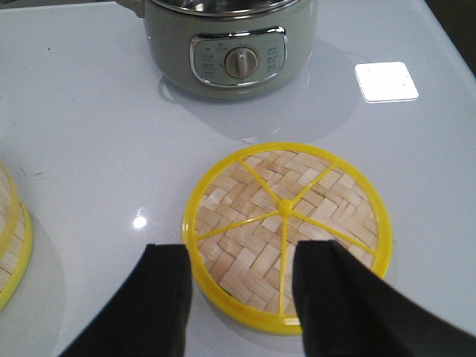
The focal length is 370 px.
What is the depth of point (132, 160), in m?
0.48
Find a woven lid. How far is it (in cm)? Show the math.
Position in the image: (277, 195)
Edges: (200, 287), (364, 176)
Size in pixels = sqrt((364 - 200)^2 + (287 - 176)^2) = 198 px
Real size ≈ 22.1 cm
Depth = focal length * real size / size in pixels = 370 * 22.1 / 198 = 41.3 cm
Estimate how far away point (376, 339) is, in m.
0.07
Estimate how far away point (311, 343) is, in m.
0.09
